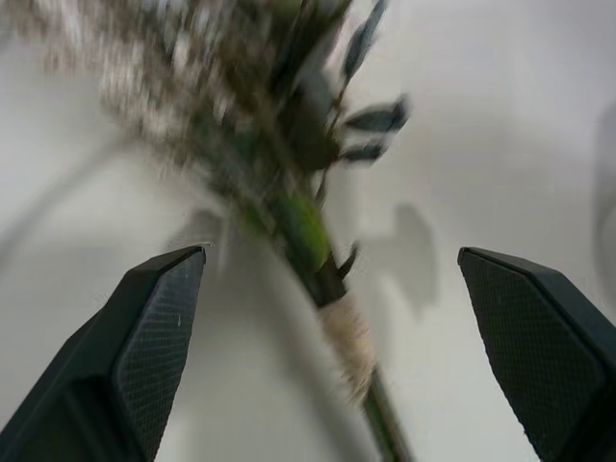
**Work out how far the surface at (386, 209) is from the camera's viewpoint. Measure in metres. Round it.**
0.14 metres

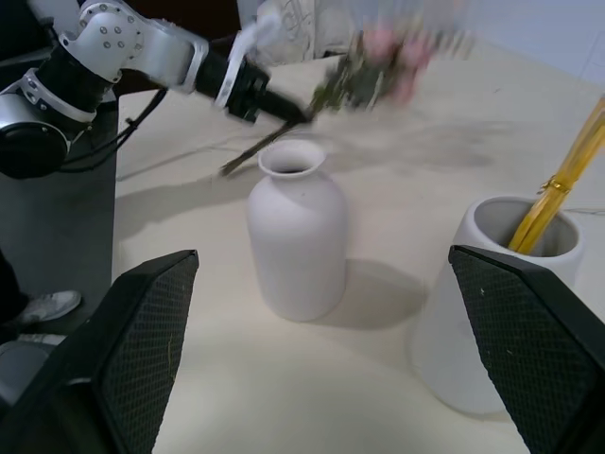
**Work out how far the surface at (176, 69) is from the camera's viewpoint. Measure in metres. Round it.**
0.35 metres

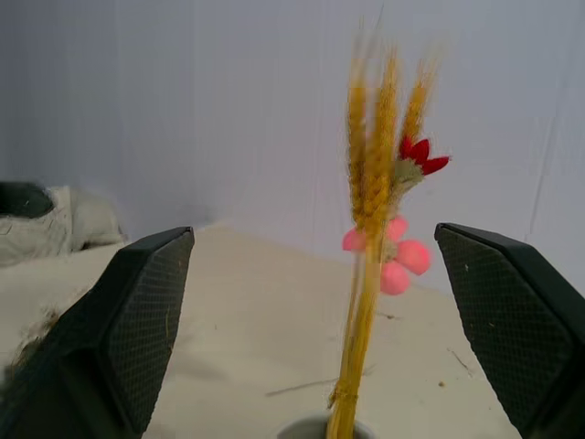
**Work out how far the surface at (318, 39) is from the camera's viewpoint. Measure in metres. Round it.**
0.62 metres

